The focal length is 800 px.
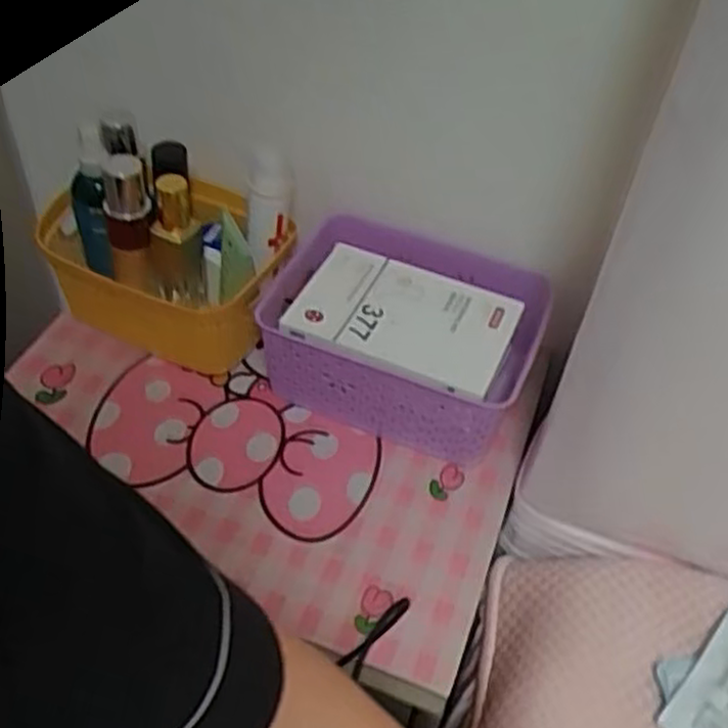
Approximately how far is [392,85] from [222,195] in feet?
0.673

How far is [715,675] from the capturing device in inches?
22.57

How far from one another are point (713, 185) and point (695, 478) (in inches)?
10.22

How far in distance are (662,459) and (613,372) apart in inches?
3.22

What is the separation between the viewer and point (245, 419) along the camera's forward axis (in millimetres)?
762

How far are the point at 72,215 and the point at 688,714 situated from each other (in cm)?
69.0

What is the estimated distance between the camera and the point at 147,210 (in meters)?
0.736

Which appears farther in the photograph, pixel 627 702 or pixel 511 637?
pixel 511 637

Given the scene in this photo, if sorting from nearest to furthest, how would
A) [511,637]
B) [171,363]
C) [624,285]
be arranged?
1. [624,285]
2. [511,637]
3. [171,363]

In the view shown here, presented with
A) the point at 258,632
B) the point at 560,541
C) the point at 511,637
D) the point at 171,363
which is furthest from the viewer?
the point at 171,363

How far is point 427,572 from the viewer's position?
2.155 feet

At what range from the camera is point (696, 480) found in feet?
2.036

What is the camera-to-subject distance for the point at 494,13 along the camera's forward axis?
0.685m

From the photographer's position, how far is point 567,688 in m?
0.577

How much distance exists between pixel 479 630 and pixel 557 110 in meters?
0.468

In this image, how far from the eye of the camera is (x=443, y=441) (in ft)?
2.365

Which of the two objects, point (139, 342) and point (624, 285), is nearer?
point (624, 285)

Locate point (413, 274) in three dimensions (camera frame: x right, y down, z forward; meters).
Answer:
(0.047, -0.085, 0.758)

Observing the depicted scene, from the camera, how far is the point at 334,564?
664mm

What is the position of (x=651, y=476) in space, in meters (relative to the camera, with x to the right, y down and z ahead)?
(0.231, 0.091, 0.642)

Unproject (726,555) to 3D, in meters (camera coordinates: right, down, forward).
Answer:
(0.289, 0.153, 0.638)

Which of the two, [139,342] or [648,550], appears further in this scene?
[139,342]

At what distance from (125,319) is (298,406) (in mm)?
191
